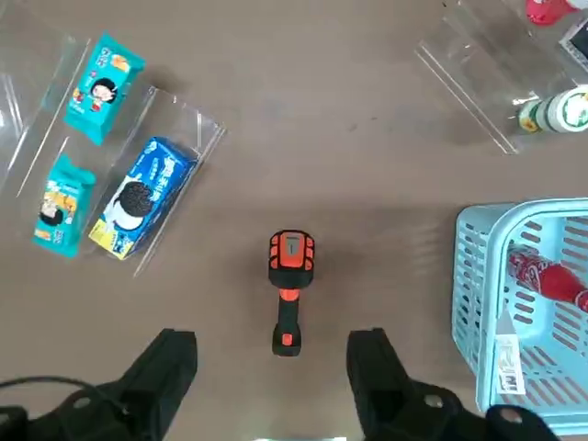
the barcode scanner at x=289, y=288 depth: 53 cm
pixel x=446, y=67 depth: 54 cm
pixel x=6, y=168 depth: 57 cm
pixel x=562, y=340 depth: 60 cm
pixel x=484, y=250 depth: 47 cm
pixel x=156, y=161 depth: 49 cm
